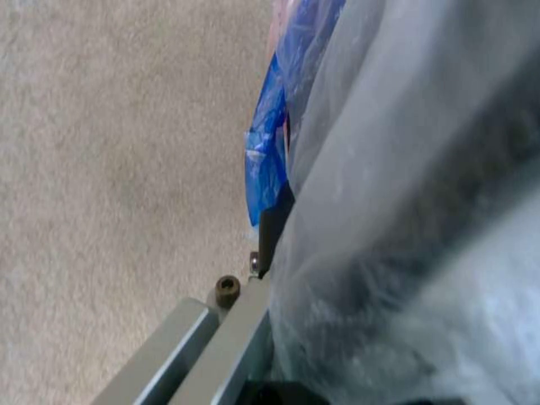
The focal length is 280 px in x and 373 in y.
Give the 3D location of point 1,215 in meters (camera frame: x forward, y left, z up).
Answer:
(0.244, 0.242, -0.008)

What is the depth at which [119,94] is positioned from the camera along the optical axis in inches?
10.66

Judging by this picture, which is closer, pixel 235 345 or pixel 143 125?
pixel 235 345

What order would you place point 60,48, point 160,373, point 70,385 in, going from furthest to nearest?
point 70,385
point 60,48
point 160,373

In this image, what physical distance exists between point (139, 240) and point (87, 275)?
55 mm

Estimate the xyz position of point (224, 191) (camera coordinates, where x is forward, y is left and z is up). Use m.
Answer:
(0.325, 0.053, 0.010)

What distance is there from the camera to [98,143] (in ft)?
0.879

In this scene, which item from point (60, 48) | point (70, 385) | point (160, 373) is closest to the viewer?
point (160, 373)

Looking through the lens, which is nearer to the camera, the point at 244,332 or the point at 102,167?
the point at 244,332

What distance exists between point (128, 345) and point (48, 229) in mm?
119

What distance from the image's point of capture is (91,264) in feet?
0.903

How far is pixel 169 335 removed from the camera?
0.255 feet

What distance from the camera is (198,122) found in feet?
1.001

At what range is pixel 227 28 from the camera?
307 mm

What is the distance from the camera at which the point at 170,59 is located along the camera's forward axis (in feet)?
0.938

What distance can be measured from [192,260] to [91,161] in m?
0.128

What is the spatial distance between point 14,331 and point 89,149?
14.5 cm

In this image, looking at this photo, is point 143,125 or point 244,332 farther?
point 143,125

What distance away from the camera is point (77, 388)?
0.919 feet

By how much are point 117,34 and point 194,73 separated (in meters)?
0.077

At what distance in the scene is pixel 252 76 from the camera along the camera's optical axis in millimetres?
326

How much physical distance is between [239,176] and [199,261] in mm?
89

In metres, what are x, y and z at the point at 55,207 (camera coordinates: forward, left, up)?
(0.259, 0.205, -0.004)
